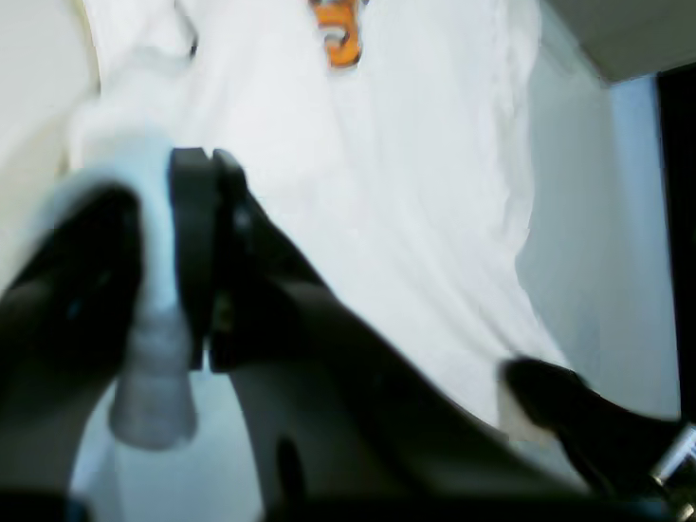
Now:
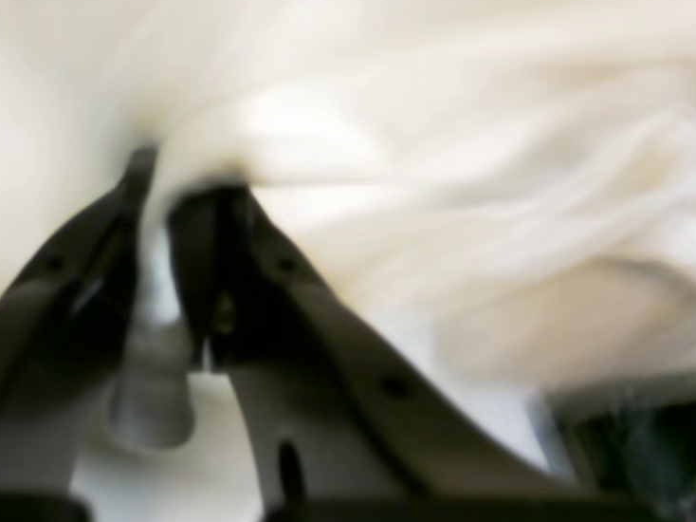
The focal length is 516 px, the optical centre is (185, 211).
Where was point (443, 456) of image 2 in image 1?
on the gripper
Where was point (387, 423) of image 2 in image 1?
on the gripper
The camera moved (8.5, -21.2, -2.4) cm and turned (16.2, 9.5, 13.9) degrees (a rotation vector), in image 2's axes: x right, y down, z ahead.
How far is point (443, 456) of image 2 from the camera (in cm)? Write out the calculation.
In image 1: it moves with the camera, so can't triangulate
Depth ≈ 5.3 cm
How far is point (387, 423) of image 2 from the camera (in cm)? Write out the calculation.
In image 1: it moves with the camera, so can't triangulate
Depth ≈ 5.7 cm
